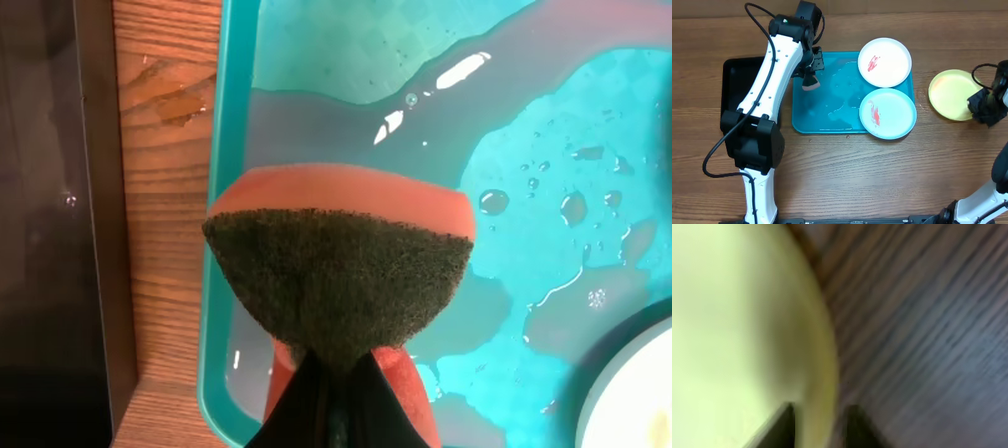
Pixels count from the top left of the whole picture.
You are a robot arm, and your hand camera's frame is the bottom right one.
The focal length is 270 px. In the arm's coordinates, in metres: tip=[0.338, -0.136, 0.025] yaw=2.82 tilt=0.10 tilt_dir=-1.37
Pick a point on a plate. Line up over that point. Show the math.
Plate: pixel (679, 294)
Spot straight below the gripper: (822, 378)
Offset right in the image ≈ -0.058 m
Offset up in the image ≈ 0.037 m
Image right, in the arm's axes = (cos(yaw), sin(yaw)) = (cos(2.82), sin(2.82)) = (-0.949, 0.316)
Image up, in the arm's axes = (-sin(yaw), cos(yaw)) = (-0.316, -0.949)
Move = offset right × image right + offset up × image up = -0.058 × (-0.949, 0.316) + 0.037 × (-0.316, -0.949) = (0.043, -0.053) m
Target = tip + move = (0.338, -0.136) + (0.043, -0.053) = (0.381, -0.189) m
Length of the move = √(0.043² + (-0.053)²) = 0.068 m
Lined up before the move (within 0.02 m)? 0.068 ≥ 0.02, so no
